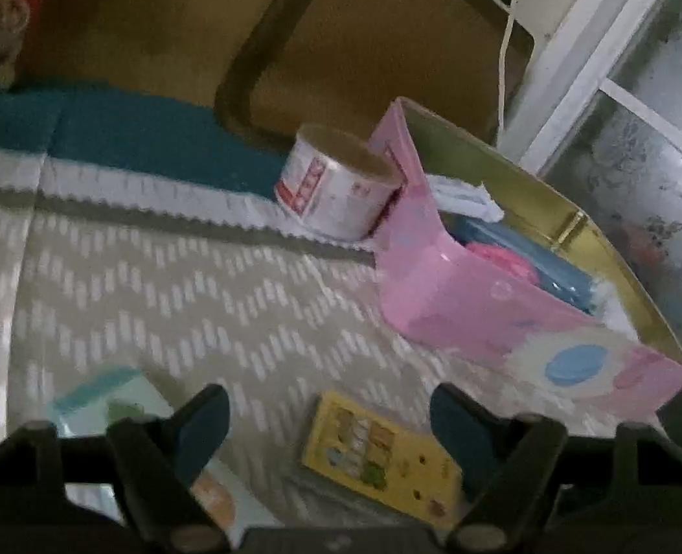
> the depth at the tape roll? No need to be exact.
32 centimeters.
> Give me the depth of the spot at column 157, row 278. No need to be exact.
23 centimeters.
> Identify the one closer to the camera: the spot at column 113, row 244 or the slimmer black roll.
Not in frame.
